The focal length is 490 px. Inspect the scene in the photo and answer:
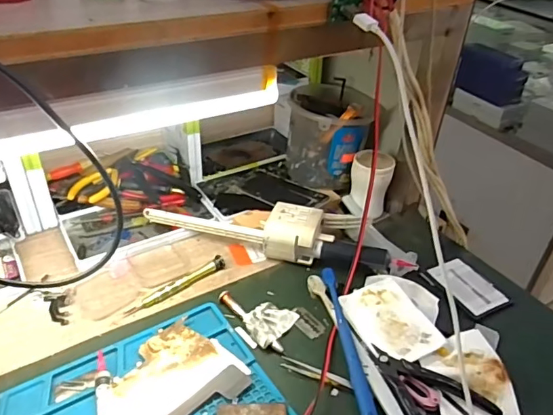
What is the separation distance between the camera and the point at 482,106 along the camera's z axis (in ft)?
4.079

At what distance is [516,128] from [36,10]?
109.2 centimetres

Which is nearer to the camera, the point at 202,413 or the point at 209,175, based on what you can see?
the point at 202,413

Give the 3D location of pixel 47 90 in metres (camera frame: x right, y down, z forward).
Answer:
(-0.160, -0.082, 0.340)

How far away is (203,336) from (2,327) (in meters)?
0.207

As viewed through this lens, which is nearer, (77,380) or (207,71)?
(207,71)

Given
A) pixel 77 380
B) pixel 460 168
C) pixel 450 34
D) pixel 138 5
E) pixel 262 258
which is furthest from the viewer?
pixel 460 168

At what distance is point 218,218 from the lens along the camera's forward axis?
2.103ft

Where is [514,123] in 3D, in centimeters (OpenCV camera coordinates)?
(58.5, -20.8, 119.4)

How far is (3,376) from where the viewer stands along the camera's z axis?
444 mm

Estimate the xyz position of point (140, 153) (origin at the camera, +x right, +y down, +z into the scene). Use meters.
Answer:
(-0.200, -0.079, 0.715)

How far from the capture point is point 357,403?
0.429m

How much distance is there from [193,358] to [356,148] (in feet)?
1.154

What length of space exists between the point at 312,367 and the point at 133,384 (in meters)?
0.164

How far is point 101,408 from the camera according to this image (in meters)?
0.414

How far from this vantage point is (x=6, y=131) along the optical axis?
339 millimetres

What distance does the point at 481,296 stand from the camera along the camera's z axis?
1.817ft

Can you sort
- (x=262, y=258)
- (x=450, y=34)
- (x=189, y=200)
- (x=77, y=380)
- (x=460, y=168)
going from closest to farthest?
(x=77, y=380) → (x=450, y=34) → (x=262, y=258) → (x=189, y=200) → (x=460, y=168)

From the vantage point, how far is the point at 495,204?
1288 millimetres

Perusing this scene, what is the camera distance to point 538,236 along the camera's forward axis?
3.991 ft

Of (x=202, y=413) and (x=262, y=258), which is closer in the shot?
(x=202, y=413)

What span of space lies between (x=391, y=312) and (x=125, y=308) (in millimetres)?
284

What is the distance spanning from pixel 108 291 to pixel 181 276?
0.082 m
